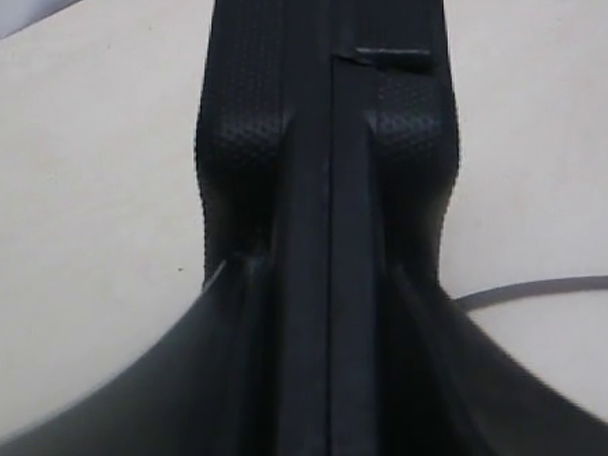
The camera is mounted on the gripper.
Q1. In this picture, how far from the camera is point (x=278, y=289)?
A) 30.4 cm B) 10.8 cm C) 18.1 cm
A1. B)

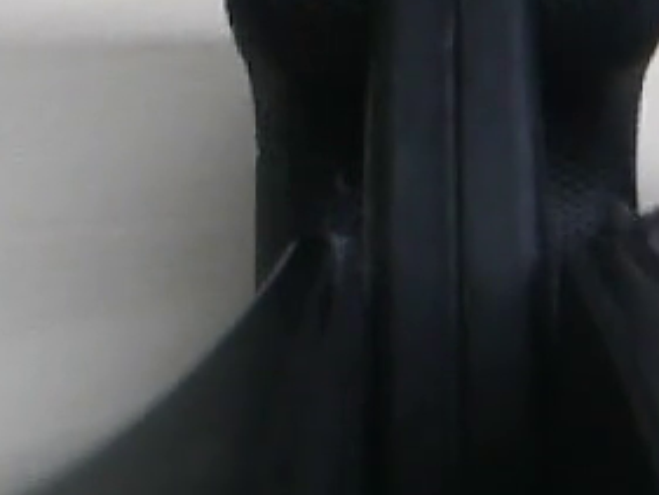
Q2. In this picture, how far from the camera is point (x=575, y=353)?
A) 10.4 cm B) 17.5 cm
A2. A)

